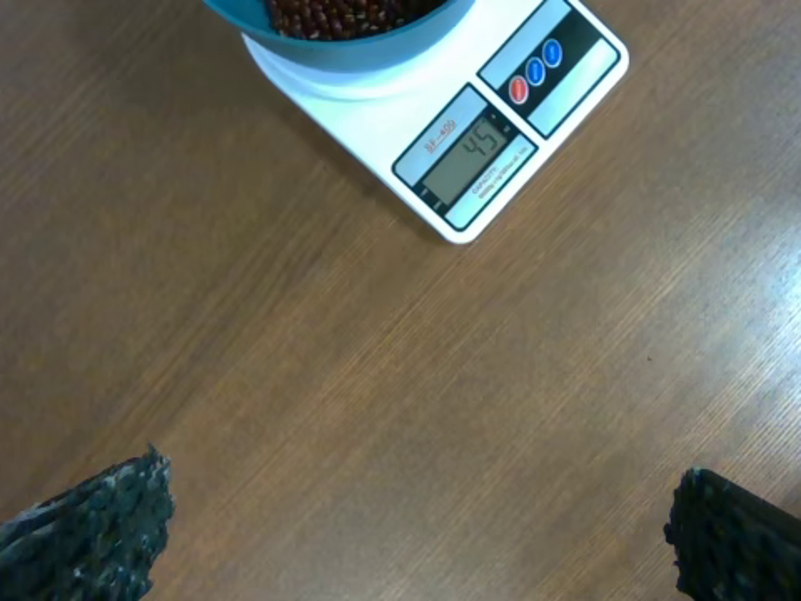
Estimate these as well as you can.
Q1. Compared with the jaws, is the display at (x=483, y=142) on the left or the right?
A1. right

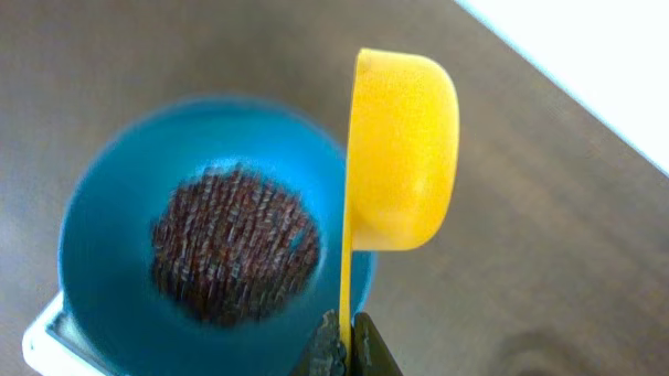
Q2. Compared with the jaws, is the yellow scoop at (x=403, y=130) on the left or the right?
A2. right

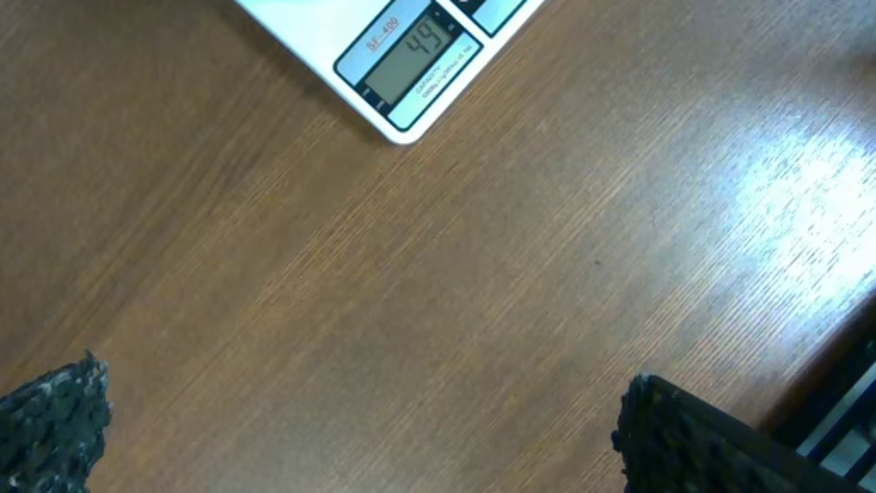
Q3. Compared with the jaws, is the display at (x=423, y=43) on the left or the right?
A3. right

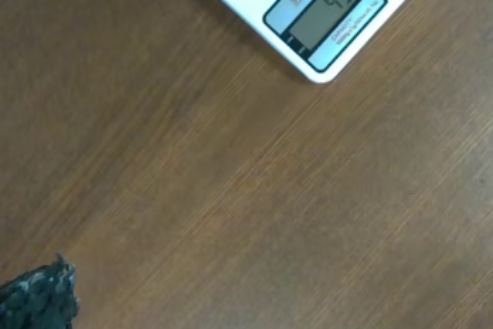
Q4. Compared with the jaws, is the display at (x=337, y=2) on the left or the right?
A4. right

